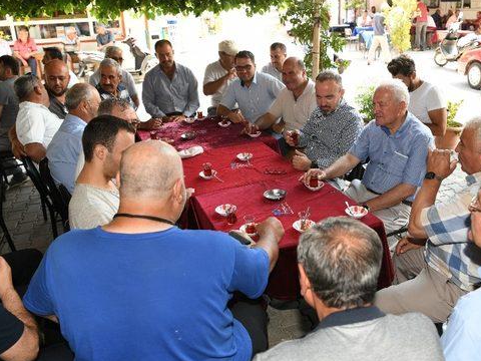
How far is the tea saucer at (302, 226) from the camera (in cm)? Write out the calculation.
Edge pixels: (294, 230), (311, 219)
Actual size ≈ 13.5 cm
Size in pixels = √((311 - 294)² + (230 - 219)²) = 20 px
Focal length ≈ 440 px
Distance = focal length × actual size / size in pixels = 440 × 13.5 / 20 = 297.0 cm
